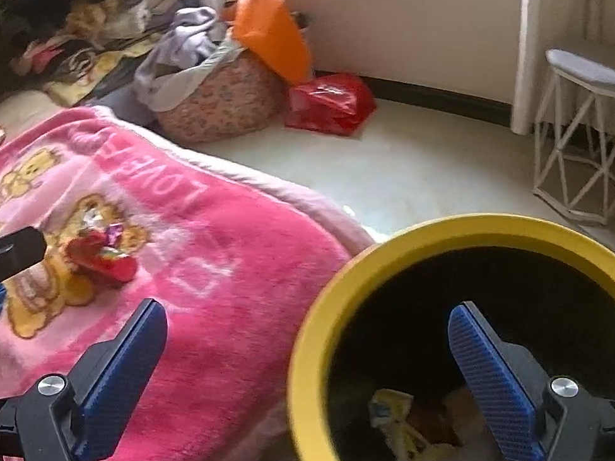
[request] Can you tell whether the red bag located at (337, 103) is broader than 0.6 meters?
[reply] No.
